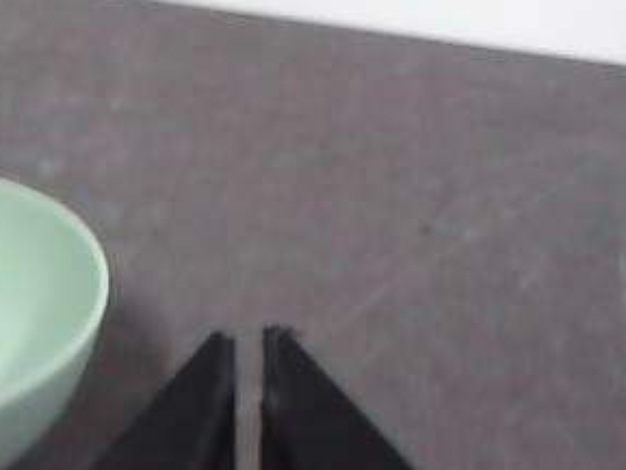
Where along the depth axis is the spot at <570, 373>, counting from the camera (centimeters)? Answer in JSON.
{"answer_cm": 40.1}
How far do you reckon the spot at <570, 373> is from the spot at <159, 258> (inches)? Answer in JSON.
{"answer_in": 6.8}
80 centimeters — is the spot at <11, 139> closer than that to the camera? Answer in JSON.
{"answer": true}
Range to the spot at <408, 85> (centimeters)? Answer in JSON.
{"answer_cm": 64.2}
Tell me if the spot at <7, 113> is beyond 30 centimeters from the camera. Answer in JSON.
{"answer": true}
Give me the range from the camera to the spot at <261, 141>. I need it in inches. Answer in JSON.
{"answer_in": 21.1}
